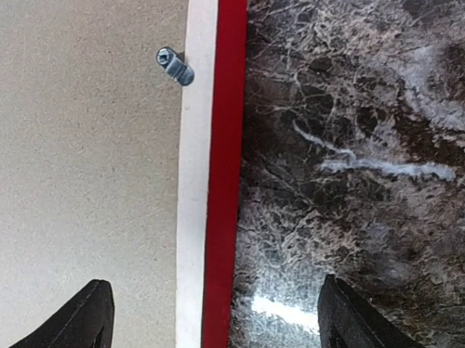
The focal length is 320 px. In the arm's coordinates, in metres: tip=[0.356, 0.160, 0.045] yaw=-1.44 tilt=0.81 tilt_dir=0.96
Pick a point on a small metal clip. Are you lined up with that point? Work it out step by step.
Small metal clip: pixel (168, 58)
Spot straight below the gripper: (268, 268)
Error right in the image ≈ -0.037 m
Error up in the image ≈ 0.089 m
Image right, in the arm's axes = (cos(yaw), sin(yaw)) = (cos(-1.44), sin(-1.44)) = (0.130, -0.991)
Image up, in the arm's axes = (-sin(yaw), cos(yaw)) = (0.991, 0.130)
Move = error right · image right + error up · image up = -0.037 · (0.130, -0.991) + 0.089 · (0.991, 0.130) = (0.083, 0.048) m
New position = tip + move = (0.356, 0.160) + (0.083, 0.048) = (0.439, 0.208) m
Distance to move = √(0.083² + 0.048²) = 0.096 m
Lined up (within 0.02 m)? 0.096 ≥ 0.02, so no
